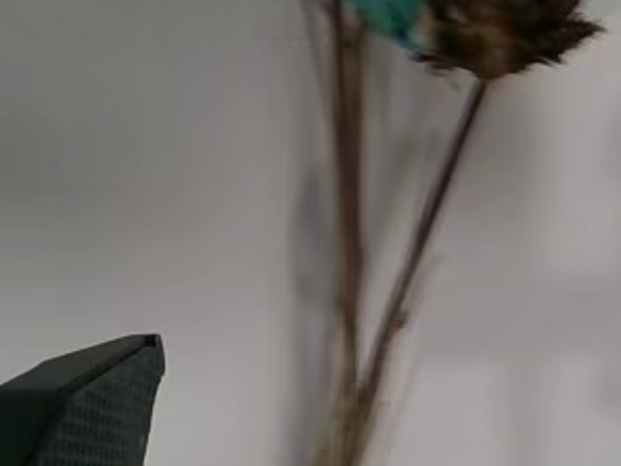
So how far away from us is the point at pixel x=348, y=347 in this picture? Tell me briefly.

Approximately 0.159 m.

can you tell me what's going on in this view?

a couple of thin brown stems rise from the bottom against a plain pale grey background, and the shot is pretty blurry. there's a dried brown flower head at the top with something teal beside it. a dark textured gripper finger pokes in at the lower left.

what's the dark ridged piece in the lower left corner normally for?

gripping and holding things

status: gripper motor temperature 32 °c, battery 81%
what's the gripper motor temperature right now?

32 °c

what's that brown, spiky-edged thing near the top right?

it looks like a dried flower head.

